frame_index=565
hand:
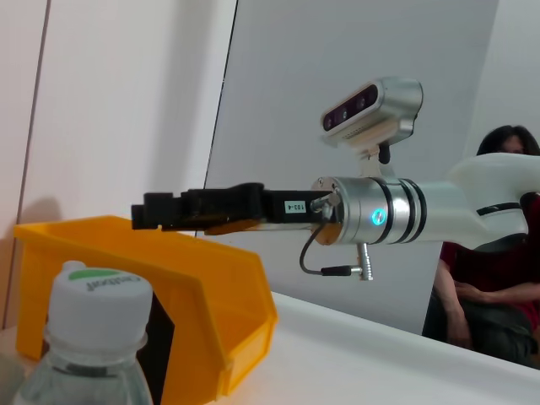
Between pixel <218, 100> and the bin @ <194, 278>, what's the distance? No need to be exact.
541 mm
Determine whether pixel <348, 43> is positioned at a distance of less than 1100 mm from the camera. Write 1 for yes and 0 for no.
1
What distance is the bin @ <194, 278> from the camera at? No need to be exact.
395 mm
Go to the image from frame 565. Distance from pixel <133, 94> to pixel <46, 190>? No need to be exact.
177 mm
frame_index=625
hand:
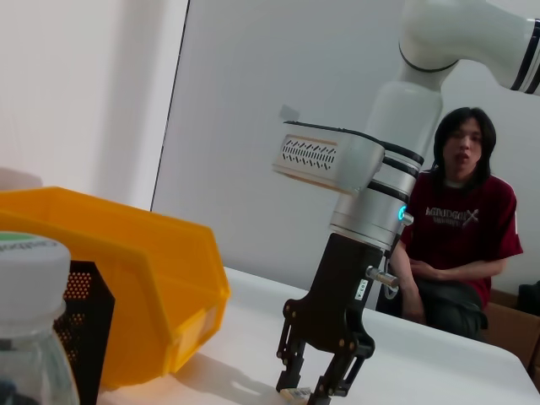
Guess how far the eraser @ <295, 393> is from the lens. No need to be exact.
453 mm
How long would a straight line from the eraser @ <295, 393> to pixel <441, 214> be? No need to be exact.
1816 mm
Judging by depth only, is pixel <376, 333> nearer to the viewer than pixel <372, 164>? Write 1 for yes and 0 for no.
0
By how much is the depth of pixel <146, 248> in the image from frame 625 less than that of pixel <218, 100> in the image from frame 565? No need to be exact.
363 mm
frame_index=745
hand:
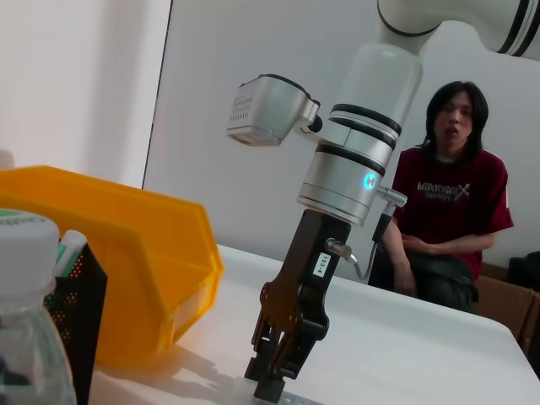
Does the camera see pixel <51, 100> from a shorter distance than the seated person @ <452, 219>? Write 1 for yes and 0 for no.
1
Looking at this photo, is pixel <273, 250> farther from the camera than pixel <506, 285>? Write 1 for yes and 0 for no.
0
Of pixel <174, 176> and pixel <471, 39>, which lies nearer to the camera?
pixel <174, 176>
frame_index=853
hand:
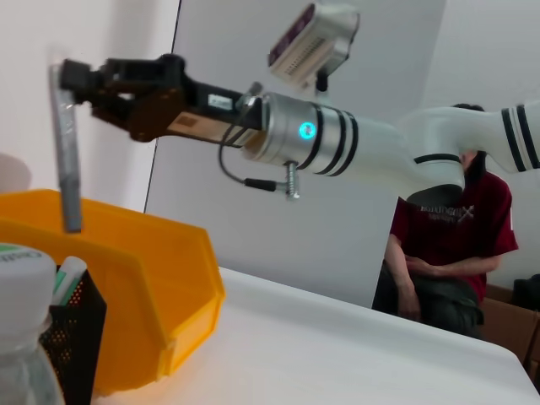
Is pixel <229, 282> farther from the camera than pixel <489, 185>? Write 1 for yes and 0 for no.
0
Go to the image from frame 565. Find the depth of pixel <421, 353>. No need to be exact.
694 mm
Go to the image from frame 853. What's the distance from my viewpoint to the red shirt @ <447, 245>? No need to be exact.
2126 mm
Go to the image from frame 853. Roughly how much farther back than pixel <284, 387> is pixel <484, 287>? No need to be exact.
1674 mm
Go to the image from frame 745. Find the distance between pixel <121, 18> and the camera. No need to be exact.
710 mm
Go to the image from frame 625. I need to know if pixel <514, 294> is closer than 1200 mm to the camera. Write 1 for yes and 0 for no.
0
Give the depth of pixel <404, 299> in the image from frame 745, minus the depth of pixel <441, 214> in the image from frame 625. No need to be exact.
-1374 mm
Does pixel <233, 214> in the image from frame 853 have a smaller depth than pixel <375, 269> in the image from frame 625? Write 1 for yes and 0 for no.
0
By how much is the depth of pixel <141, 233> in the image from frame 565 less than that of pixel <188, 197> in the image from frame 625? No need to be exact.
320 mm
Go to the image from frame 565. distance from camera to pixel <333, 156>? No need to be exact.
838 mm
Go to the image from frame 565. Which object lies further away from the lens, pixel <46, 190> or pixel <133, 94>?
pixel <133, 94>
